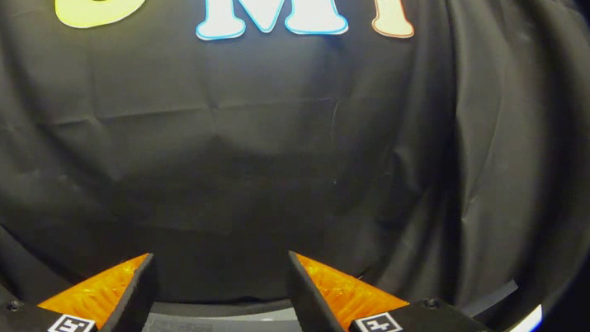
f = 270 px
- closer: the black cloth wall @ (219, 161) or the countertop @ (219, 329): The countertop
- the black cloth wall @ (219, 161) to the spot at pixel (310, 139) straight line: 23.5 cm
- distance the spot at pixel (414, 6) to the countertop @ (219, 329): 97.4 cm
- the spot at pixel (440, 200) depth: 79.1 cm
- proximity winner the spot at pixel (310, 139) vs the spot at pixel (238, 34): The spot at pixel (238, 34)
- viewer distance to the spot at pixel (330, 68): 62.4 cm
